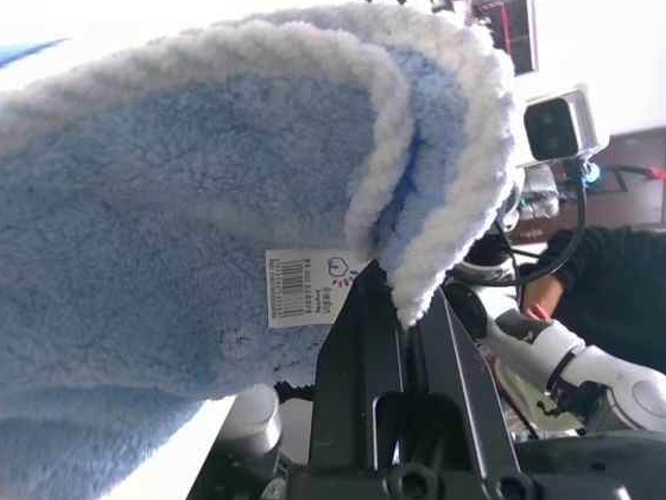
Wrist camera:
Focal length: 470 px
the white label at [310, 286] camera distance ... 12.9 centimetres
towel pixel ... [147, 261]
